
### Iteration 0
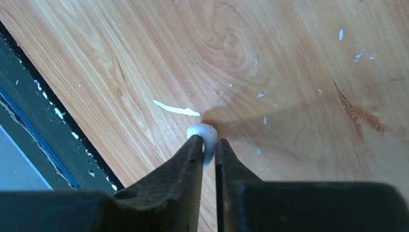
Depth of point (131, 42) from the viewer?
162mm
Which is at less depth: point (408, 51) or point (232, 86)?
Point (408, 51)
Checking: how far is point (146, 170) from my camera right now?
220mm

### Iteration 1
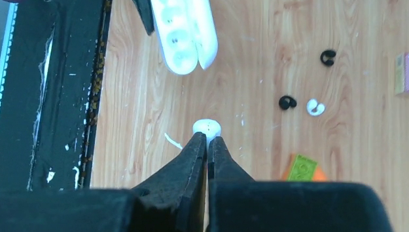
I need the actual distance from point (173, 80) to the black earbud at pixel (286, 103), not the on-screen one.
174mm
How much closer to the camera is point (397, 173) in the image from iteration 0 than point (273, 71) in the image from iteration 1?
314mm
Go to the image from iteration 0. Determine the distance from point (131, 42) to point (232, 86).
65mm
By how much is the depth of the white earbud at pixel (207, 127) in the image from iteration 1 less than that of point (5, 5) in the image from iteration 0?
55mm
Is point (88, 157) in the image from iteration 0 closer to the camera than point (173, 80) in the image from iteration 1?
Yes
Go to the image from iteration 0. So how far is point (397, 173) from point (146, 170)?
165mm
